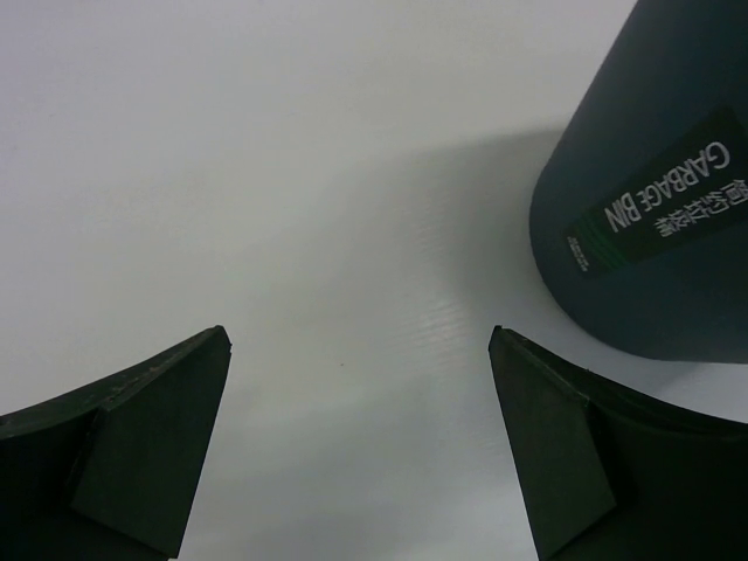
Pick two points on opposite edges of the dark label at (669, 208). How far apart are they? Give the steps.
Physical size ≈ 2.7 cm
Endpoints: (640, 170), (693, 239)
Apparent size = √((693 - 640)² + (239 - 170)²) = 87 px
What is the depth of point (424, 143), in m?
0.299
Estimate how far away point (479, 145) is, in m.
0.296
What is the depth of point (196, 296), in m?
0.282
